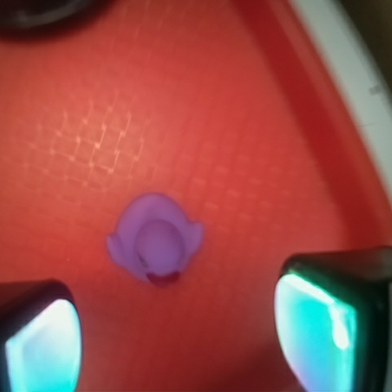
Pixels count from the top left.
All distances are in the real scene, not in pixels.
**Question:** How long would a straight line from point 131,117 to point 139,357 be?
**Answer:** 11.5 centimeters

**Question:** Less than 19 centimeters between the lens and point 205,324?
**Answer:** yes

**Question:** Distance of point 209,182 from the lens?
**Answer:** 13.5 centimeters

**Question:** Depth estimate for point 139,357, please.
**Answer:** 12.3 centimeters

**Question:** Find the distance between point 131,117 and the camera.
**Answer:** 13.0 centimeters

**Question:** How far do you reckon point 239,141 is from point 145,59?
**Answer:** 6.3 centimeters

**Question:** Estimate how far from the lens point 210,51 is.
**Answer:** 13.9 centimeters

